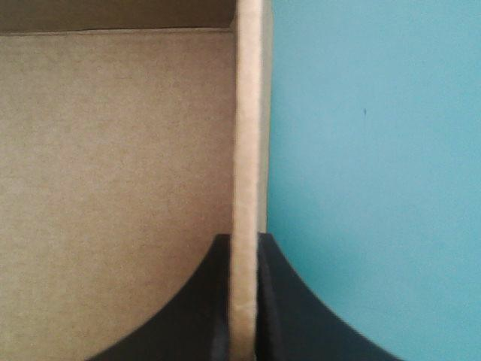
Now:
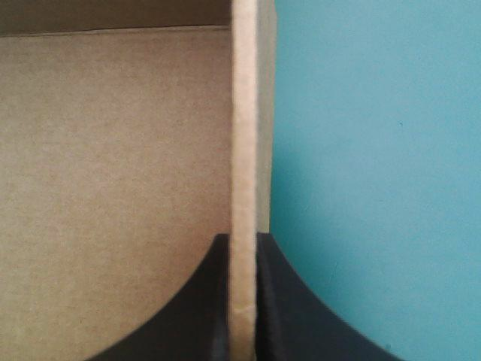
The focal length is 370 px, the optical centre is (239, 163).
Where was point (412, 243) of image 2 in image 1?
[334, 280]
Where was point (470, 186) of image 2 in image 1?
[425, 212]
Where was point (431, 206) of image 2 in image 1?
[369, 232]
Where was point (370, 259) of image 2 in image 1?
hidden
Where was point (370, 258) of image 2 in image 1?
hidden
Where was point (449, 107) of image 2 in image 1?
[417, 96]
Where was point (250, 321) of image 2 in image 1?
moved
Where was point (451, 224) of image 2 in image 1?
[391, 261]
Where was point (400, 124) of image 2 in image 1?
[348, 109]
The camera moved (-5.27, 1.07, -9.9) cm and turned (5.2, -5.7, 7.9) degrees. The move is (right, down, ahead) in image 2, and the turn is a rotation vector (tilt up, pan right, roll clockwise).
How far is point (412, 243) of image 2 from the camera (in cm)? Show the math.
Same point in image 1: (334, 280)
Lens distortion: small
Without the rotation = (334, 280) rotated by (-5.2, 5.7, -7.9) degrees = (397, 305)
Disparity in y = 305 - 243 = 62 px
Pixels from centre = 305 - 163 = 142 px
Depth = (focal length × move down - pixels from centre × move ahead) / disparity = (370 × 1.07 - 142 × (-9.9)) / 62 = (395.9 - (-1405.8)) / 62 = 1801.7 / 62 = 29.1 cm
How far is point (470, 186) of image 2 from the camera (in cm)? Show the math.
Same point in image 1: (425, 212)
Lens distortion: small
Without the rotation = (425, 212) rotated by (-5.2, 5.7, -7.9) degrees = (485, 220)
Disparity in y = 220 - 186 = 34 px
Pixels from centre = 220 - 163 = 57 px
Depth = (focal length × move down - pixels from centre × move ahead) / disparity = (370 × 1.07 - 57 × (-9.9)) / 34 = (395.9 - (-564.3)) / 34 = 960.2 / 34 = 28.2 cm
